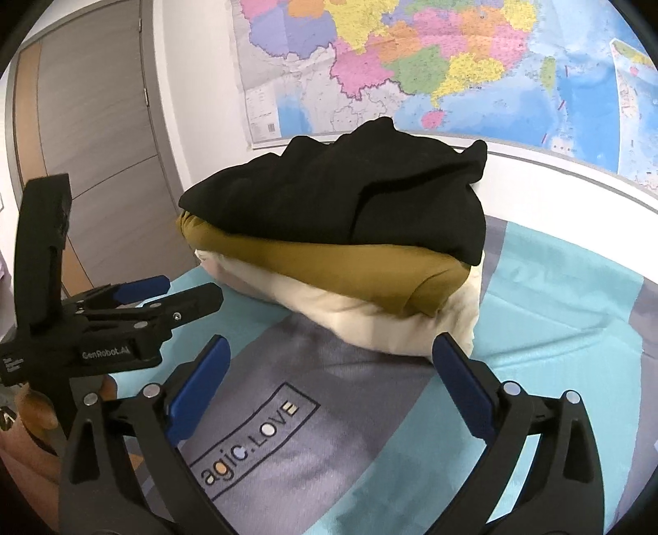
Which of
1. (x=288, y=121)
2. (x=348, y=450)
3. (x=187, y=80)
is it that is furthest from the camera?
(x=187, y=80)

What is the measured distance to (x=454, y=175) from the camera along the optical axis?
195 mm

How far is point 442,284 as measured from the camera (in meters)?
0.18

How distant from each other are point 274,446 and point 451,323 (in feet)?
0.57

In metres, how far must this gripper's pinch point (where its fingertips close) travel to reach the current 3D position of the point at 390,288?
0.08

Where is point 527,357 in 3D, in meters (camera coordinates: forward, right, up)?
(0.172, 0.188, -0.084)

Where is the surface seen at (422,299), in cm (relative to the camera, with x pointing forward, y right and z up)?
(18.4, 7.2, -2.4)

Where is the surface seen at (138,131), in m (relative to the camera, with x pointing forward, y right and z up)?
(0.779, -0.869, 0.624)

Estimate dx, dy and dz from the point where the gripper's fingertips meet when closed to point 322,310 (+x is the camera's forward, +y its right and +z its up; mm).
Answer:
(87, -7, 1)

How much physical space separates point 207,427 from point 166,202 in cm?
118.6

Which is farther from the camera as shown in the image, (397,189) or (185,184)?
(185,184)

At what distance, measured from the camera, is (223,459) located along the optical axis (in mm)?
145

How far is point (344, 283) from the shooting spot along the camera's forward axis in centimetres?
20.1

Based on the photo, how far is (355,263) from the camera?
0.637 ft

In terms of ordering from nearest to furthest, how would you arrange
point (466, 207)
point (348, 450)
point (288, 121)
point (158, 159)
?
1. point (348, 450)
2. point (466, 207)
3. point (288, 121)
4. point (158, 159)

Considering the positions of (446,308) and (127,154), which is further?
(127,154)

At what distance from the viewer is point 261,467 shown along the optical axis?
0.461 ft

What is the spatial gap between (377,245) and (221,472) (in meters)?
0.22

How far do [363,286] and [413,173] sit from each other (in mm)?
103

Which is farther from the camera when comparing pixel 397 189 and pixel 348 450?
pixel 397 189

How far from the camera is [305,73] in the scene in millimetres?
398

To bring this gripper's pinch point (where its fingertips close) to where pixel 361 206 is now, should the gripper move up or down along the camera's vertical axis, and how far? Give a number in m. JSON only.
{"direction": "up", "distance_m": 0.086}

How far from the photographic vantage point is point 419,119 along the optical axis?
324 millimetres

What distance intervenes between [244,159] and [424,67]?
59.1 cm

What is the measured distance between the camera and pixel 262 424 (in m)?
0.17

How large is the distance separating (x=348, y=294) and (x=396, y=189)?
0.311ft

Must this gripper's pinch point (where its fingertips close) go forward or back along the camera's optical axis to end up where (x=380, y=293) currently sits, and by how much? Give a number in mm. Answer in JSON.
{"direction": "forward", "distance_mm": 61}
